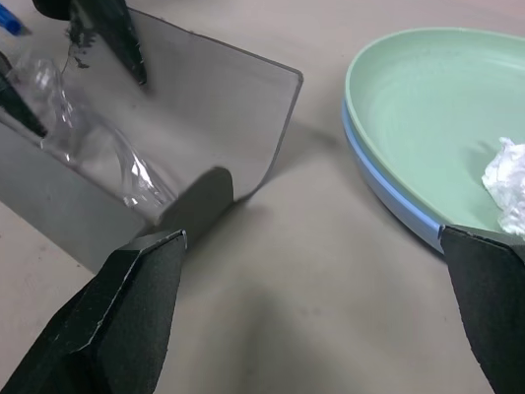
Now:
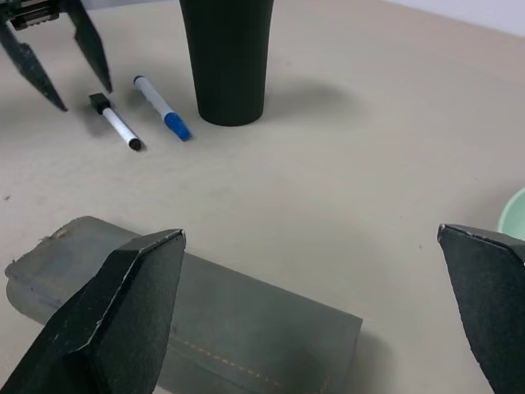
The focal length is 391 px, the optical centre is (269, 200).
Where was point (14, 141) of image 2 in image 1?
out of view
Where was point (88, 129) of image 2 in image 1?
out of view
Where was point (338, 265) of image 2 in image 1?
[184, 152]
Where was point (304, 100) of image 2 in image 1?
out of view
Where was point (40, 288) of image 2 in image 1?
out of view
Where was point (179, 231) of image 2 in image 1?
on the gripper
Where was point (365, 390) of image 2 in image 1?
[210, 268]
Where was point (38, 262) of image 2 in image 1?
out of view
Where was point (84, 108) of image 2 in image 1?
out of view
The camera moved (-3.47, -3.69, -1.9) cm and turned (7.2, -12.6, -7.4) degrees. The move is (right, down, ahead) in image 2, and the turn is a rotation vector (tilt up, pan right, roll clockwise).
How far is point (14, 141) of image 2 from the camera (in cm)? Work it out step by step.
In image 1: out of view, so can't triangulate
Depth by eye ≈ 30.2 cm
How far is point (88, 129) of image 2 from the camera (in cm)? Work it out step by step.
In image 1: out of view, so can't triangulate
Depth by eye ≈ 31.8 cm
